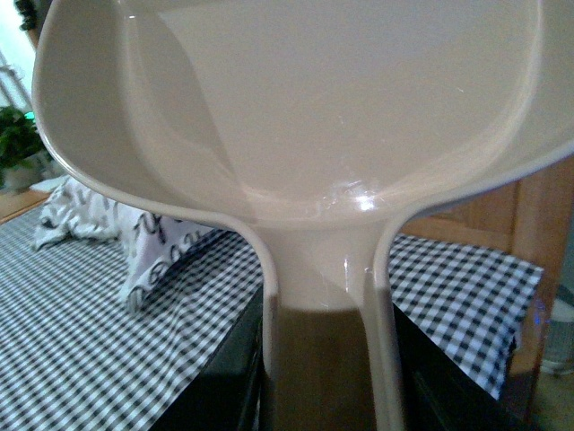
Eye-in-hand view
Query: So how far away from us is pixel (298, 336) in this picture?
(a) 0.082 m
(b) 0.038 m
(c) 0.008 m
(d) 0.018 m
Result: a
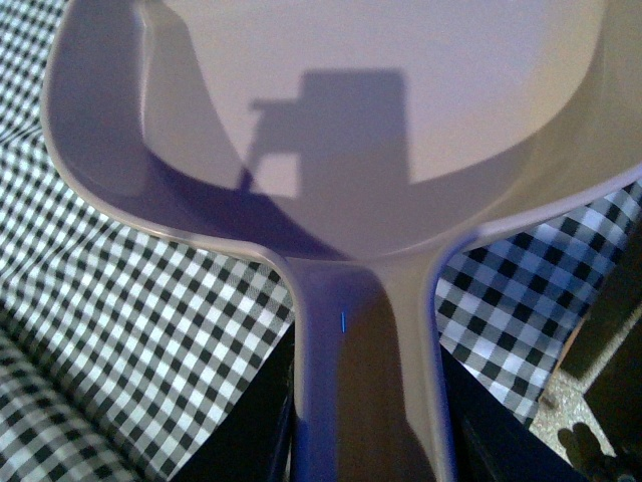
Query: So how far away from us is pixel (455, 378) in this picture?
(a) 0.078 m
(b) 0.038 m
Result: a
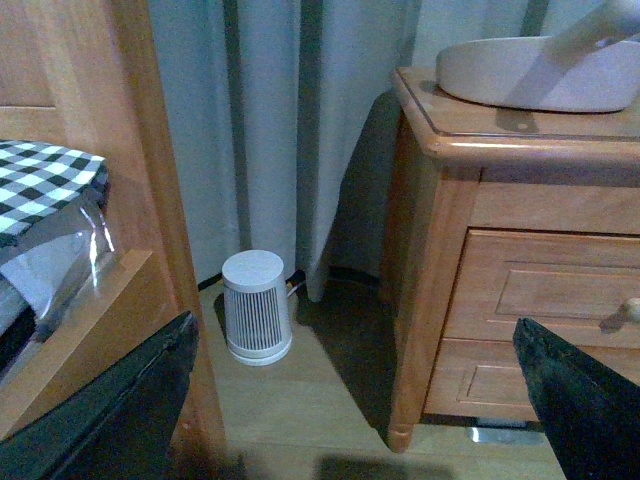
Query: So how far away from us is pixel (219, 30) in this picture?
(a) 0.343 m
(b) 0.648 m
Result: b
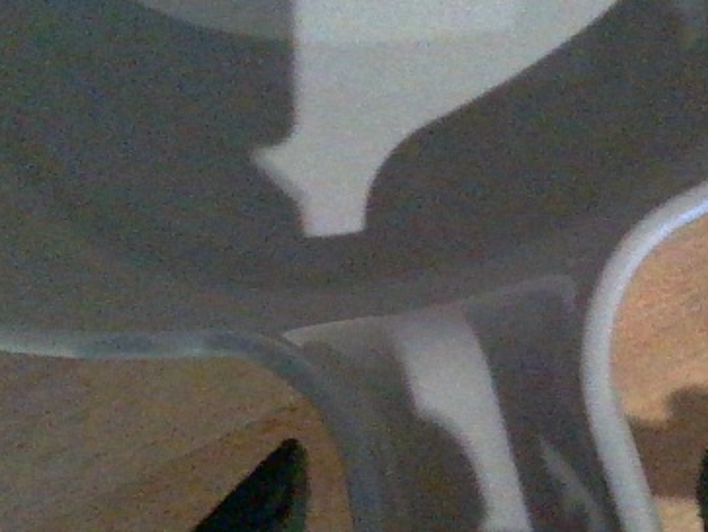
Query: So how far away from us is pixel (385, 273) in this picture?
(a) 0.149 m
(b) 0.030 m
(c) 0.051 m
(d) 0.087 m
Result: a
